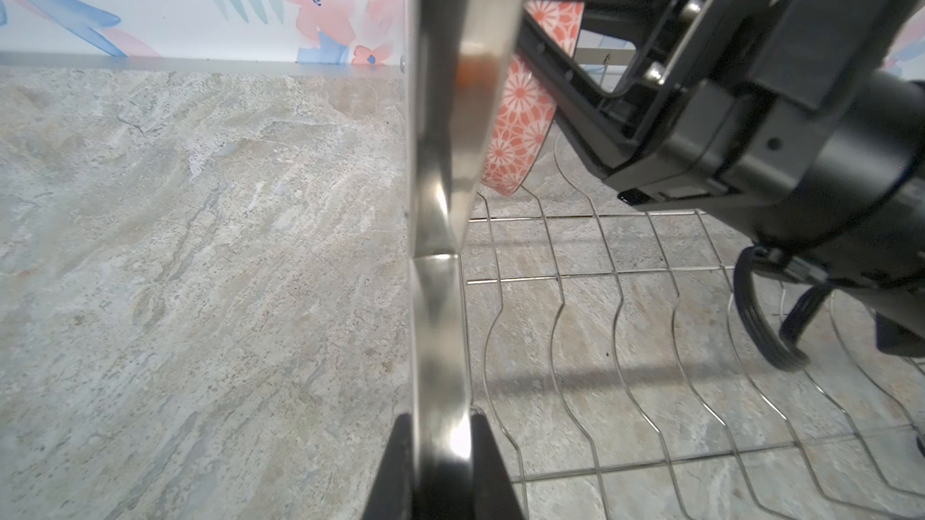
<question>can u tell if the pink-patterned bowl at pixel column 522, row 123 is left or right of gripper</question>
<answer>Right</answer>
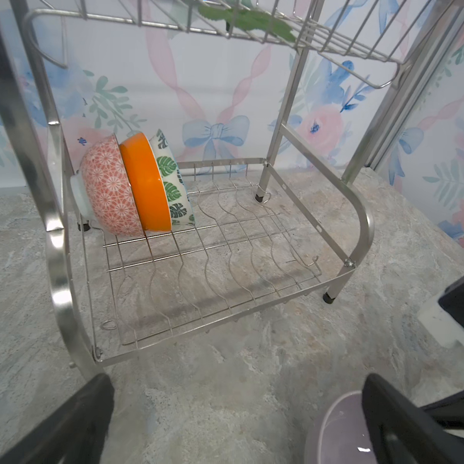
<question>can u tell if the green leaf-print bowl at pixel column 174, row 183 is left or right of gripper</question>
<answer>Left</answer>
